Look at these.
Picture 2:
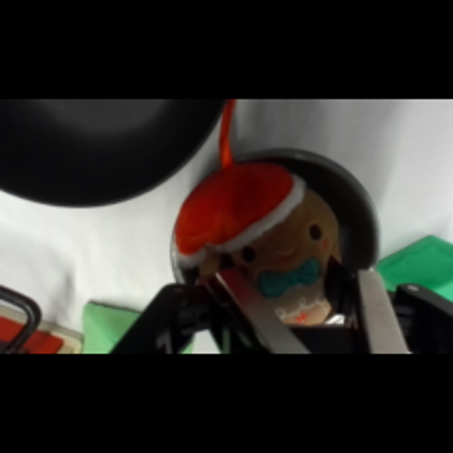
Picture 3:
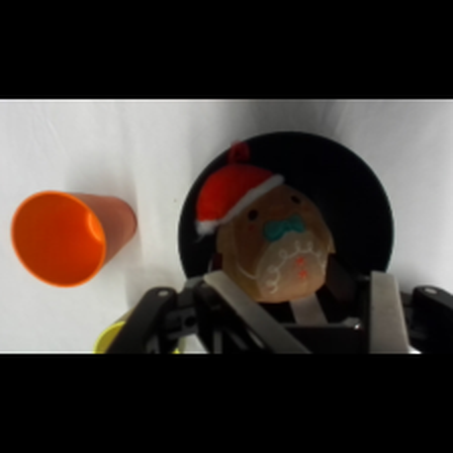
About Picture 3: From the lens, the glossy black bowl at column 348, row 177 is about 8.2 in away.
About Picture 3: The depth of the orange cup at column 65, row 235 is 9.7 in.
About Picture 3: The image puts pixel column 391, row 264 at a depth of 10.3 in.
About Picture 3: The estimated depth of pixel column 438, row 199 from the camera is 9.7 in.
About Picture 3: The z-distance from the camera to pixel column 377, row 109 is 9.2 in.
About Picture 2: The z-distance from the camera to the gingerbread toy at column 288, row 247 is 4.7 in.
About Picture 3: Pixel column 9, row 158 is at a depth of 10.5 in.
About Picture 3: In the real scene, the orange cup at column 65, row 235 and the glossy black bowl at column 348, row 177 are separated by 10.8 in, point to point.
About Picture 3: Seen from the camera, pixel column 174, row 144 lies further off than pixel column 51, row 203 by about 1.5 in.
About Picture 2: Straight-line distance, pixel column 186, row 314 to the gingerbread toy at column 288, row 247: 2.2 in.
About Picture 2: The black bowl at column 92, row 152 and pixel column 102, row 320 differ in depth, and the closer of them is the black bowl at column 92, row 152.
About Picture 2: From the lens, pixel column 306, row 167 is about 5.9 in away.
